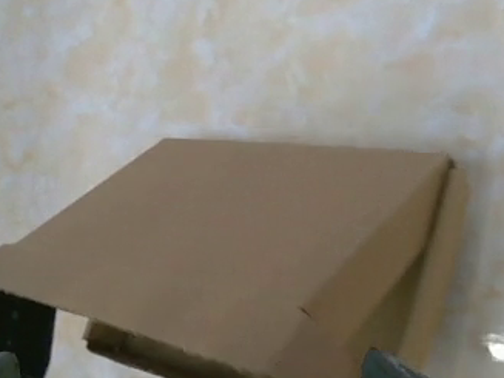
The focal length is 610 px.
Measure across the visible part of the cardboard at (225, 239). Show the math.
Real size ≈ 20.4 cm
Endpoints: (89, 193), (442, 314)
Size in the image = √((442 - 89)² + (314 - 193)²) = 373 px
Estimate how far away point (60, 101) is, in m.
0.501
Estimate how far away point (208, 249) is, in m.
0.265
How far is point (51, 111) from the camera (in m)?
0.507
